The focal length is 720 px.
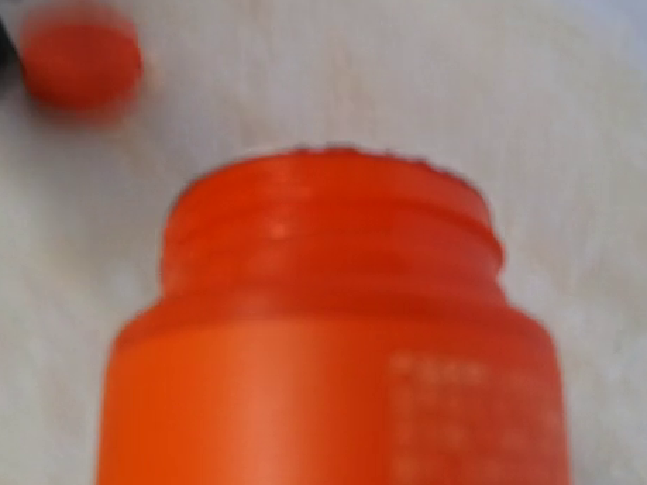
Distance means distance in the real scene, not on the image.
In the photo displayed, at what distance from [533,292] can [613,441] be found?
0.229 feet

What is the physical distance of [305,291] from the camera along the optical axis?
0.060 meters

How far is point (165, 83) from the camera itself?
0.309 m

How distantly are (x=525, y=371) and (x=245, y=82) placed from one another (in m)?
0.279

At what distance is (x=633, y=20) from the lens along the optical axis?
1.547ft

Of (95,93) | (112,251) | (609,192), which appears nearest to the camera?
(112,251)

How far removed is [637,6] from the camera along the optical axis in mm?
464

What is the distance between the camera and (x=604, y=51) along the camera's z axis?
0.433 meters

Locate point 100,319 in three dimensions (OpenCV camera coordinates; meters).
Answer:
(-0.075, 0.026, 0.235)

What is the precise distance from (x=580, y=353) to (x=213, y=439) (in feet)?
0.838

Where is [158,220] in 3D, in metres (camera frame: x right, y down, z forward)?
(-0.062, -0.008, 0.266)

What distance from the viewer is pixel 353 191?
0.069m

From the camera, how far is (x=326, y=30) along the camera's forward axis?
363 mm

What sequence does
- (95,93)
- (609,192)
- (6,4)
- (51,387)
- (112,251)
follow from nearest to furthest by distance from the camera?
1. (51,387)
2. (112,251)
3. (95,93)
4. (6,4)
5. (609,192)

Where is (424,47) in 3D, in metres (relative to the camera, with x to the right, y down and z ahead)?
(0.055, -0.105, 0.378)

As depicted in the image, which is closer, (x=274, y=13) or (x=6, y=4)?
(x=6, y=4)

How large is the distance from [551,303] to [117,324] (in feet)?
0.575

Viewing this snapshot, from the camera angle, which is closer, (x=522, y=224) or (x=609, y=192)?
(x=522, y=224)

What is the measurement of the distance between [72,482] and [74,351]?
1.74 inches

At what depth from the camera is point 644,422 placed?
27.0cm

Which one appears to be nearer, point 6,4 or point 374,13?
point 6,4

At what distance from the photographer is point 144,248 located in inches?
10.11

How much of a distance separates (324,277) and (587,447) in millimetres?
231
